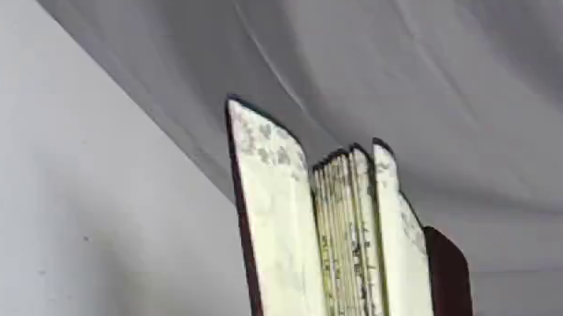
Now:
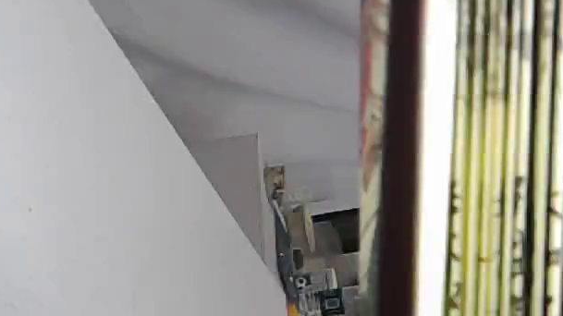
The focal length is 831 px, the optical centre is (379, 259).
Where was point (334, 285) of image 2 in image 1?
out of view
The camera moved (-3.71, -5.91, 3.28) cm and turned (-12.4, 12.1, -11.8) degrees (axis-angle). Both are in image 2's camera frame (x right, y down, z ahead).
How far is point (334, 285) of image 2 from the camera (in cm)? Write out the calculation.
In image 1: out of view, so can't triangulate
Estimated depth ≈ 198.1 cm
